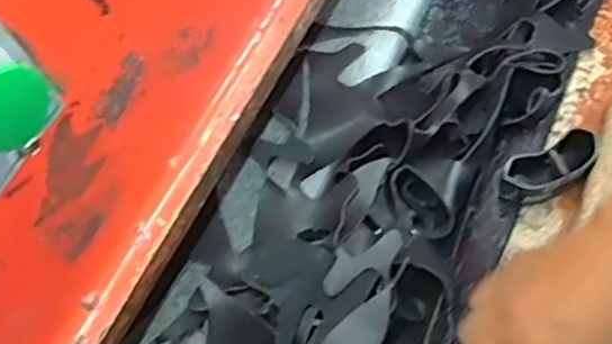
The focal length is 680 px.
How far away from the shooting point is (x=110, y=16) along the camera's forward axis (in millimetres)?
379

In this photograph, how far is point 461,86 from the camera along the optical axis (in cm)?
53.2

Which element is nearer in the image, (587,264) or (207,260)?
(587,264)

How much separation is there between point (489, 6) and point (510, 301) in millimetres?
334

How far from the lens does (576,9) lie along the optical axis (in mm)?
582

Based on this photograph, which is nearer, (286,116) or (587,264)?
(587,264)

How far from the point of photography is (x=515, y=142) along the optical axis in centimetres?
54.3

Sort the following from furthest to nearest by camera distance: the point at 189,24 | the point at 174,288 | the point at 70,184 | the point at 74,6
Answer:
the point at 174,288 → the point at 189,24 → the point at 70,184 → the point at 74,6

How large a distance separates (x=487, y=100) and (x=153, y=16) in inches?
11.28

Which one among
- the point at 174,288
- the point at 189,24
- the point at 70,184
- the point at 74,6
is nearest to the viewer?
the point at 74,6

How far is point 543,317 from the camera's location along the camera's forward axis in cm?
36.7

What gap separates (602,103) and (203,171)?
32.5cm

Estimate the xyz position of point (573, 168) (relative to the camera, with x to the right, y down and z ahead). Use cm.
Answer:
(19.8, -0.3, 49.2)

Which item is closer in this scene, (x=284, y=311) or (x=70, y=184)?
(x=70, y=184)

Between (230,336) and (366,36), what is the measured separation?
275mm

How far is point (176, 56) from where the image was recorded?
443 mm

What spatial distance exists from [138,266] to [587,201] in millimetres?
321

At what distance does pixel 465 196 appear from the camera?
1.646 ft

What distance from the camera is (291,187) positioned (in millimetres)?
528

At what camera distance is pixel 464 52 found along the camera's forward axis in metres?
0.601

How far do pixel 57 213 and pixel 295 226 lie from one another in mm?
178

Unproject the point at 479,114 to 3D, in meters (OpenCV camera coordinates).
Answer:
(0.145, -0.048, 0.556)

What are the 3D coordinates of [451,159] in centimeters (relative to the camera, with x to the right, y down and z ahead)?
(11.3, -1.0, 52.0)
